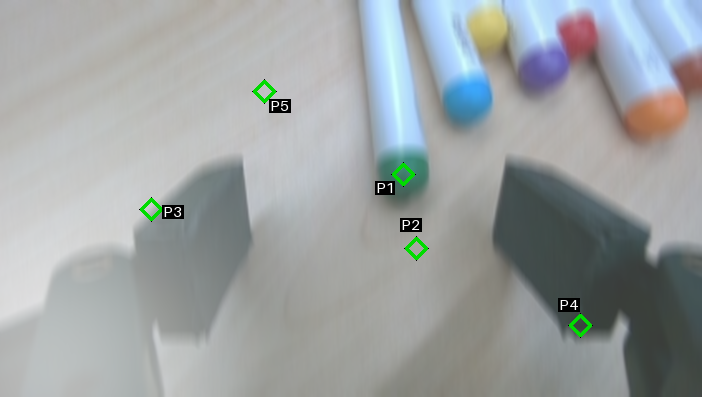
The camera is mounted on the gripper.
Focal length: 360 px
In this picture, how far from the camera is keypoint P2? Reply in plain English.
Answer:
I'd estimate 10.2 centimetres.
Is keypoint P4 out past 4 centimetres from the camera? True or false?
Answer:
true
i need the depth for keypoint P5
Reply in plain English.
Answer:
About 12.4 centimetres from the camera.
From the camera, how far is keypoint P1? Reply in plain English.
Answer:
About 9.7 centimetres.
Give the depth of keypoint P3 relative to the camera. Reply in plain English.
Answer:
10.6 centimetres.
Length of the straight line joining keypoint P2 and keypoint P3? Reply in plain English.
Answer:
Roughly 7.9 centimetres.
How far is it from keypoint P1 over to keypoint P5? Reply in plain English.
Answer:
Just about 6.0 centimetres.
